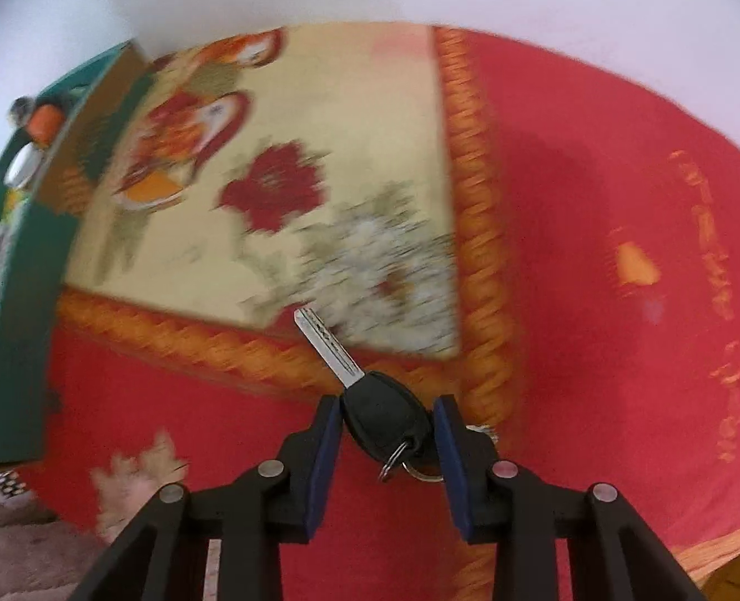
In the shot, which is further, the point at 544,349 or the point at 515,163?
the point at 515,163

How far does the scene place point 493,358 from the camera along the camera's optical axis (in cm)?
14.7

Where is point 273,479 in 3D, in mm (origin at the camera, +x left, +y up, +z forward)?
(24, -43, 74)

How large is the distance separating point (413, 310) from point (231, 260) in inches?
3.72

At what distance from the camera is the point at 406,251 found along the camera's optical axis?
0.531ft

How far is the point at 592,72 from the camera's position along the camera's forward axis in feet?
0.660

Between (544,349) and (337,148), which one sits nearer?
(544,349)

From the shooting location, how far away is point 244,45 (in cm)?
21.8

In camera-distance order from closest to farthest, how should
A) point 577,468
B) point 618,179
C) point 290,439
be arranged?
point 290,439 < point 577,468 < point 618,179

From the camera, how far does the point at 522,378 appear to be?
0.144 metres

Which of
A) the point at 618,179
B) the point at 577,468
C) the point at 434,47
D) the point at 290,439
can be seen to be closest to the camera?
the point at 290,439

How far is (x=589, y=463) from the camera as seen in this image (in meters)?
0.131

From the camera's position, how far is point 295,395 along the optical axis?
14.7cm

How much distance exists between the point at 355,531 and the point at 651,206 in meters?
0.260

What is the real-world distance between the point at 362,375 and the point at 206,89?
24.1cm

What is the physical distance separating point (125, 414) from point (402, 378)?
0.153 m

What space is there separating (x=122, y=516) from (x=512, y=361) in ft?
0.767

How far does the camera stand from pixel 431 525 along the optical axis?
128 millimetres

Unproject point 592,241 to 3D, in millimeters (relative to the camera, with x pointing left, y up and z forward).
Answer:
(-123, 34, 160)

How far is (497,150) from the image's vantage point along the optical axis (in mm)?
176

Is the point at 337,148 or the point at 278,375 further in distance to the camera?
the point at 337,148

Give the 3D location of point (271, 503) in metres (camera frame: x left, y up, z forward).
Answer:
(0.024, -0.048, 0.069)

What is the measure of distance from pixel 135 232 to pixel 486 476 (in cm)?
22.1
